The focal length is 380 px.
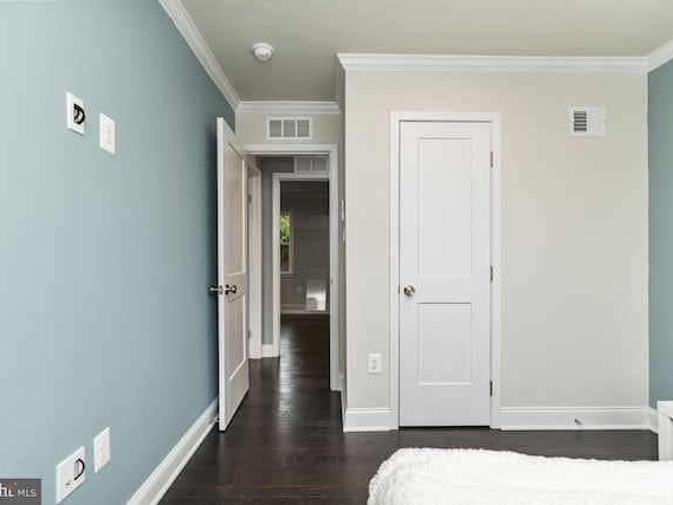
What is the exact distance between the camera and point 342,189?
9.69ft

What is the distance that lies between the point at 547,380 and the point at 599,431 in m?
0.46

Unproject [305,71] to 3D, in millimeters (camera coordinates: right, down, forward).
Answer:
(-220, -1297, 2700)

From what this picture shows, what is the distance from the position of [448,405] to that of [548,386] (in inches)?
27.1

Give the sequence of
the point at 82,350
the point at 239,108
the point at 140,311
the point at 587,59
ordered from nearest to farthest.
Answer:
the point at 82,350, the point at 140,311, the point at 587,59, the point at 239,108

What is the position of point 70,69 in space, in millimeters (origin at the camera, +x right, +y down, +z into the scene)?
(-859, -592, 1221)

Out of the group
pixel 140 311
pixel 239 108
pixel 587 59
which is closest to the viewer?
pixel 140 311

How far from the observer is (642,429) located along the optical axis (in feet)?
8.20

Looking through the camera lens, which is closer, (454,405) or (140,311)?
(140,311)

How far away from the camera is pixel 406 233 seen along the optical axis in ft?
8.23

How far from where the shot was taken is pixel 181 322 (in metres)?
2.12

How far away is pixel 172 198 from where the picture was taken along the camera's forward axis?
2012 mm

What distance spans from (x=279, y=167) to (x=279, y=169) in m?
0.03

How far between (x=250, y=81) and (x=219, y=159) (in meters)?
0.82

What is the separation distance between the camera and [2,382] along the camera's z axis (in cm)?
97

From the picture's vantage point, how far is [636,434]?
8.00 ft

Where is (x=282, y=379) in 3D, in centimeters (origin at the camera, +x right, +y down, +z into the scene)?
(-51, 120, 357)

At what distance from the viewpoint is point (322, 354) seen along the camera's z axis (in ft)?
14.7

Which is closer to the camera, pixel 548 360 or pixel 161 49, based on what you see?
pixel 161 49

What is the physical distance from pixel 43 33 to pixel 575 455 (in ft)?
10.1

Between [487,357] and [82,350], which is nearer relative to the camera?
[82,350]

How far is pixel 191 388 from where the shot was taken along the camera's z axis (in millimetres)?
2254

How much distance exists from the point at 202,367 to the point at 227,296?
48 cm
